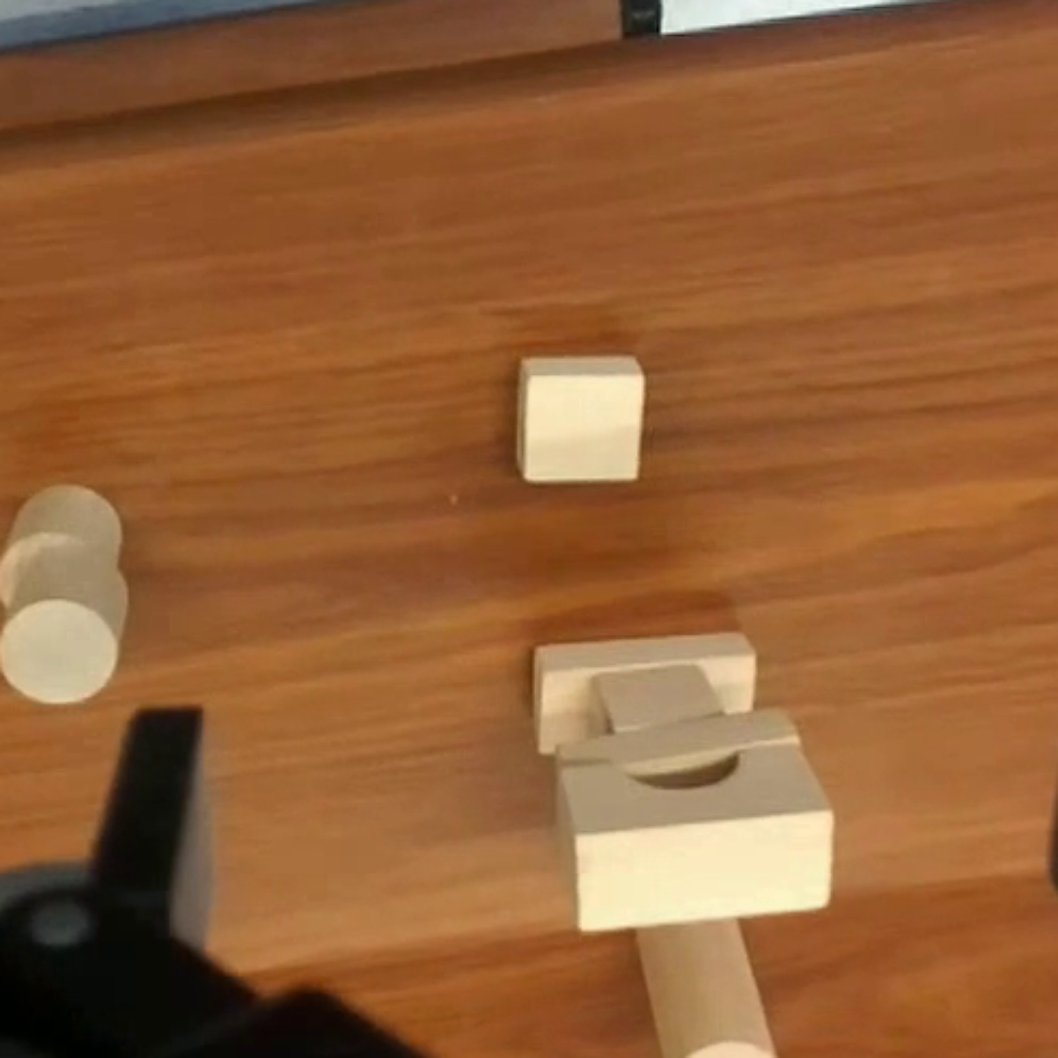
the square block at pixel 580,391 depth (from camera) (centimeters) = 40.8
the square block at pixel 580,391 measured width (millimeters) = 32
